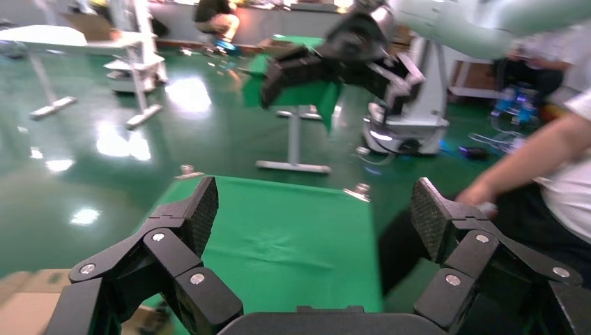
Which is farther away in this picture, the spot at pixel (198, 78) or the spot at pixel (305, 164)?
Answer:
The spot at pixel (198, 78)
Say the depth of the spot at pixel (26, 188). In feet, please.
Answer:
6.8 feet
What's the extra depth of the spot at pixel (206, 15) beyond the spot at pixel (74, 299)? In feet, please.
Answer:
15.5 feet
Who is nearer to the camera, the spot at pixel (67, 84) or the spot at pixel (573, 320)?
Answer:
The spot at pixel (573, 320)
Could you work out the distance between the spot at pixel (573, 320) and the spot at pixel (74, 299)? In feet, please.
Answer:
0.4 feet
